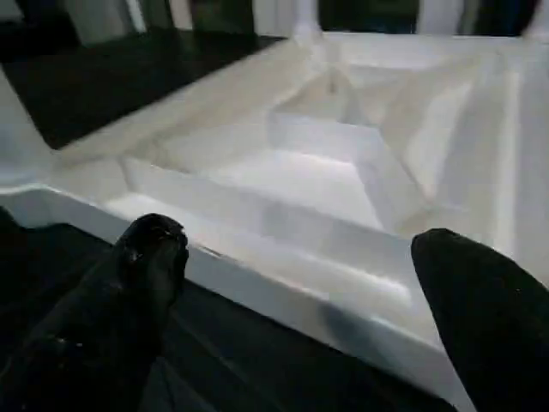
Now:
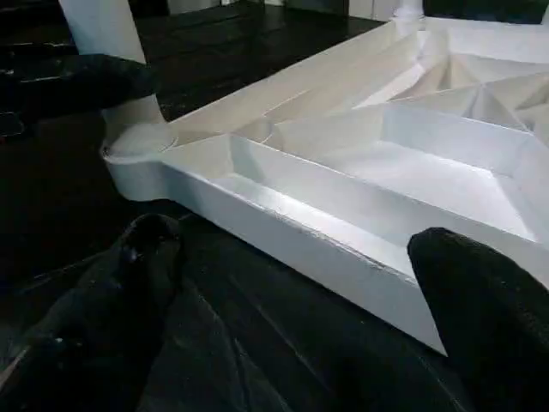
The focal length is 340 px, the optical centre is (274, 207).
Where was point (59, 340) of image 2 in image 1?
on the gripper
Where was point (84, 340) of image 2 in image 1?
on the gripper
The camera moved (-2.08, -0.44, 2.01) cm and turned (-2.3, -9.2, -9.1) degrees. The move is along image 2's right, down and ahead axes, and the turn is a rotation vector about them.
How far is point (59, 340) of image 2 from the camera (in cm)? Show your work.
Same point in image 1: it moves with the camera, so can't triangulate
Estimated depth ≈ 5.5 cm
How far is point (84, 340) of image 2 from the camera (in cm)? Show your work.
Same point in image 1: it moves with the camera, so can't triangulate
Estimated depth ≈ 5.7 cm
